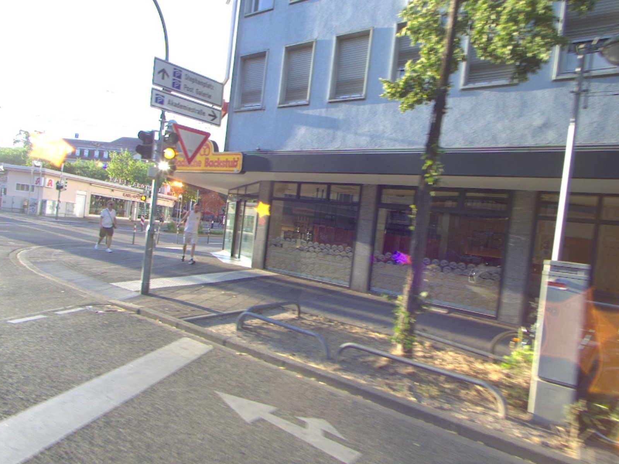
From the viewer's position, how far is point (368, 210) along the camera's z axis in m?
9.88

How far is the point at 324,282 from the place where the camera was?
1043cm

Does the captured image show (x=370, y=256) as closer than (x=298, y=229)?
Yes

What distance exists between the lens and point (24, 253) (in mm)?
10929

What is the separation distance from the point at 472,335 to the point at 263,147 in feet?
26.5

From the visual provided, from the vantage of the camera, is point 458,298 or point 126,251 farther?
point 126,251

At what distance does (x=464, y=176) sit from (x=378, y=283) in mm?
3563

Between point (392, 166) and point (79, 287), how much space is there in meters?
6.63

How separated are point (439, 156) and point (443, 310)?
494 centimetres

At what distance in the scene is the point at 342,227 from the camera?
15.9 metres

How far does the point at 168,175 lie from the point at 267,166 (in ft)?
9.36

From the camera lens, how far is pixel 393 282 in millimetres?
9468

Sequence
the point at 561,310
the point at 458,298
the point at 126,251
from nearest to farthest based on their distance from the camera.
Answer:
the point at 561,310, the point at 458,298, the point at 126,251

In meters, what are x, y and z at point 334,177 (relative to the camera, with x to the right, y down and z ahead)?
(0.61, -1.27, 9.31)

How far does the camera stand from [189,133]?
7.72m

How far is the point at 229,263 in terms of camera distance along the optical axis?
12.6 metres

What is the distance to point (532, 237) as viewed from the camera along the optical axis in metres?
7.76

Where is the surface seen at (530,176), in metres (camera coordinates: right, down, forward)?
(3.70, -0.90, 6.37)

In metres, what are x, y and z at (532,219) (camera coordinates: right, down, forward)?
(4.58, -0.24, 7.80)

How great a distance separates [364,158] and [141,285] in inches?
210

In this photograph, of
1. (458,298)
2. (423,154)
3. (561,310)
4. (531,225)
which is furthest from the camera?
(458,298)

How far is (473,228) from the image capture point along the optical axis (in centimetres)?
1831

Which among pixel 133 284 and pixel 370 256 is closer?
pixel 133 284
